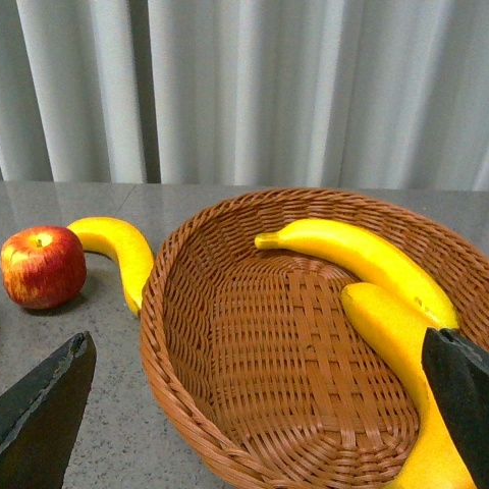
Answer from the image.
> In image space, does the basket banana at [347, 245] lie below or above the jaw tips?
above
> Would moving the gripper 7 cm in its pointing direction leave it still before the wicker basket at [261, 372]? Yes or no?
yes
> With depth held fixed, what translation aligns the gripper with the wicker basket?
2.5 cm to the right; 14.6 cm down
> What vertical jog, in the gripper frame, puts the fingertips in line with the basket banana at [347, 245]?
11.3 cm down
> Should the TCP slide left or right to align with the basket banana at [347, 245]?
right
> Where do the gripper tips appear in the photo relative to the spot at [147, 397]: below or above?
above
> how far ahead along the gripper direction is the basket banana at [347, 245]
24.9 cm
